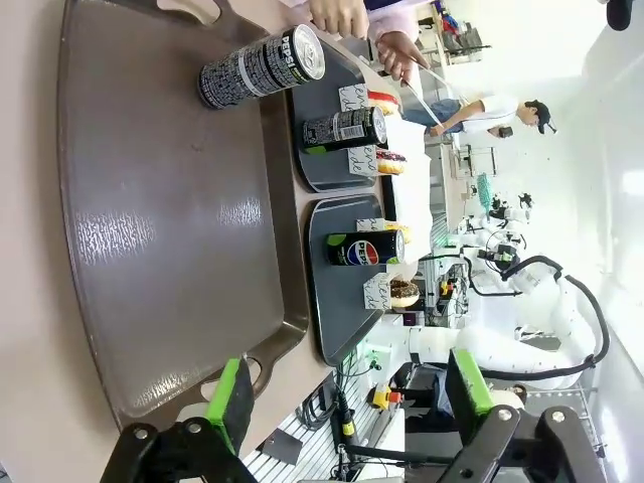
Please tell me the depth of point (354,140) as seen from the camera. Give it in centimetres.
~46.4 centimetres.
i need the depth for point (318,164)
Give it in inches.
~21.3 inches.
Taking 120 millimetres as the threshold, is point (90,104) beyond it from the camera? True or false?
True.
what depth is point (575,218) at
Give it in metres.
~3.513 metres.
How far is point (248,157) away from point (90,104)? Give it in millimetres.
~197 millimetres.
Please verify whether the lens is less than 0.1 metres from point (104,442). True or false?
False.
